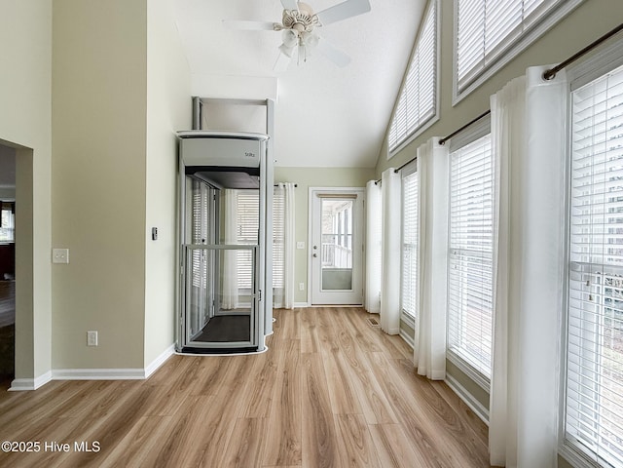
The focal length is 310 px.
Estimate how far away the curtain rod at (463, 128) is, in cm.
222.8
